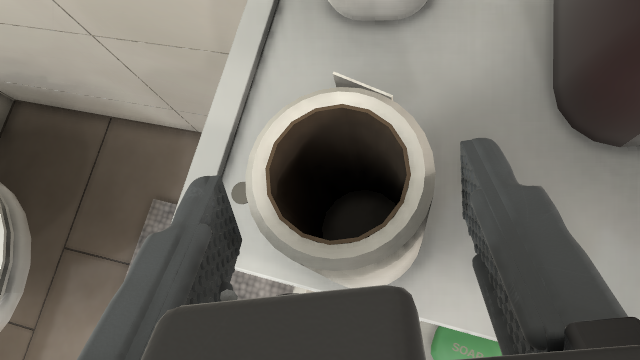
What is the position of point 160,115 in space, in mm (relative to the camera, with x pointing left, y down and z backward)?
(383, -155, -1144)

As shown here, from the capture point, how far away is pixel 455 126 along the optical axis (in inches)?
9.29

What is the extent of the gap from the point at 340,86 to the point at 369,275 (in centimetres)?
6.2

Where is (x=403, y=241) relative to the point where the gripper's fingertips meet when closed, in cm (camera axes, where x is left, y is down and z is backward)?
(-1.5, 1.2, 2.8)

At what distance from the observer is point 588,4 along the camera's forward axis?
200 millimetres

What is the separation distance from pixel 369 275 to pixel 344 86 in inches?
2.44

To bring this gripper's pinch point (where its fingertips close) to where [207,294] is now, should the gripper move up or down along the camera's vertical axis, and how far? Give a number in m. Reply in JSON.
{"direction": "down", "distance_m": 0.027}

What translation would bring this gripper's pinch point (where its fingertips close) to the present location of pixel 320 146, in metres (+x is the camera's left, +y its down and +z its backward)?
(0.007, -0.016, -0.010)

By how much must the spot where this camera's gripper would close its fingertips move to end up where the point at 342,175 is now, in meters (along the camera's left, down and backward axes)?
(-0.002, -0.007, -0.049)

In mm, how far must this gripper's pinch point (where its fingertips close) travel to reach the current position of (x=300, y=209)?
29

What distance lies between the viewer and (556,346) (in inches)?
3.27

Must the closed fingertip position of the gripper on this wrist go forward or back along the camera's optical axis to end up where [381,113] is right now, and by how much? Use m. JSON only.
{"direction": "back", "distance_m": 0.018}

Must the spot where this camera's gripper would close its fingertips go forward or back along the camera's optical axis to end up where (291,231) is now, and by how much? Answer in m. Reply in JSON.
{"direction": "back", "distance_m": 0.023}

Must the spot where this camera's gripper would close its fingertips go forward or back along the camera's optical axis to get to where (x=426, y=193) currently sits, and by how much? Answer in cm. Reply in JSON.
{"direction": "back", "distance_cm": 2.7}

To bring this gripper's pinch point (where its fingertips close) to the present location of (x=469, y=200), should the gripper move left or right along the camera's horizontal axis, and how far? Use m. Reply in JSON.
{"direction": "right", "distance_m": 0.036}

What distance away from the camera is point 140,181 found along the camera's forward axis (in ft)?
3.925

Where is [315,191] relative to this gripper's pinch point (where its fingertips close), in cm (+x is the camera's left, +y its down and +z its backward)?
(1.0, 0.0, -4.2)

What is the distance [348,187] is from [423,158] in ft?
0.313

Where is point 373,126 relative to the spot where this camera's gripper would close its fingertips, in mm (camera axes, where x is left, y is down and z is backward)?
(-9, -21, 10)

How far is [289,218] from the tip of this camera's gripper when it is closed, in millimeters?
21
